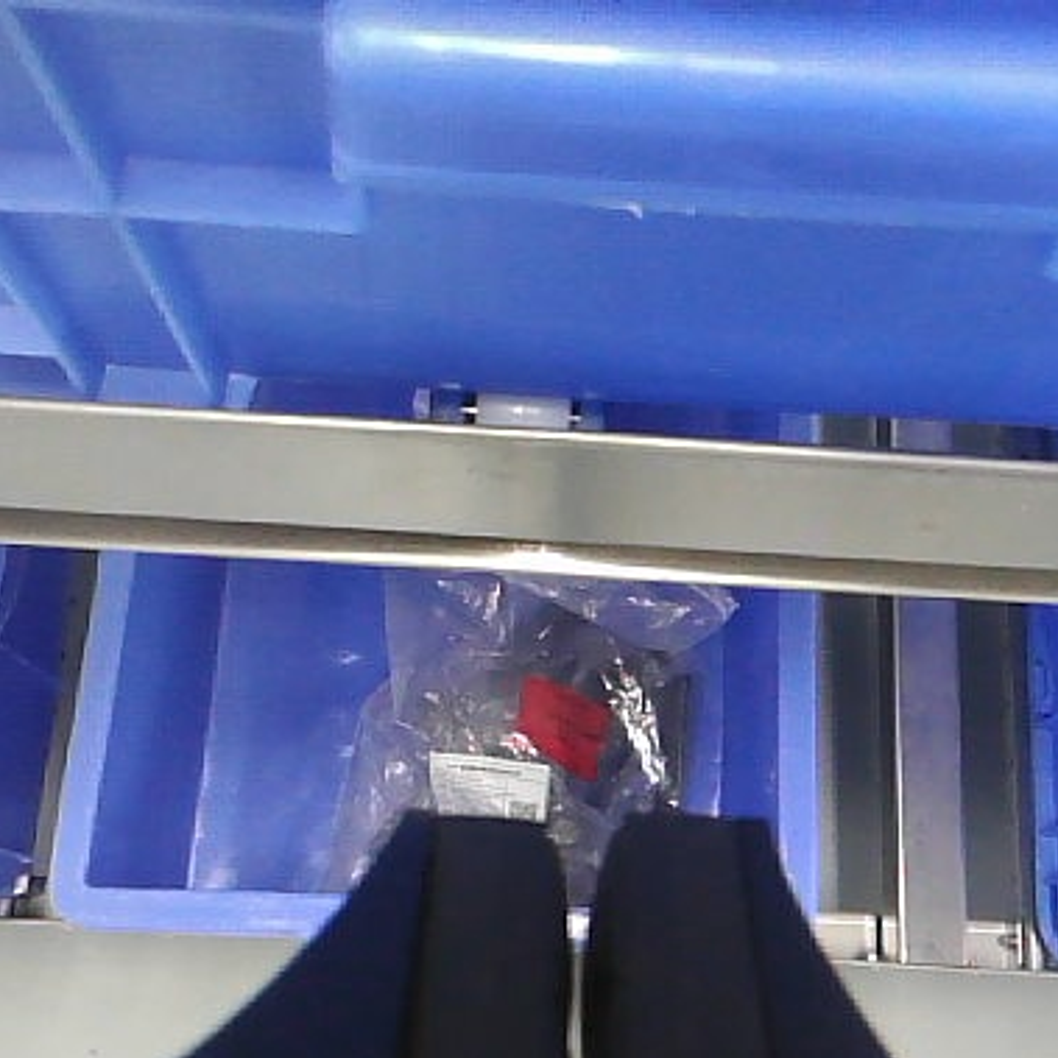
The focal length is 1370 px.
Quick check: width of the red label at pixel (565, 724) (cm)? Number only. 5.6
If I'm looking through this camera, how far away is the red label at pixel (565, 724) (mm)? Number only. 781
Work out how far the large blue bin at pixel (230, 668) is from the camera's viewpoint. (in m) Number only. 0.845
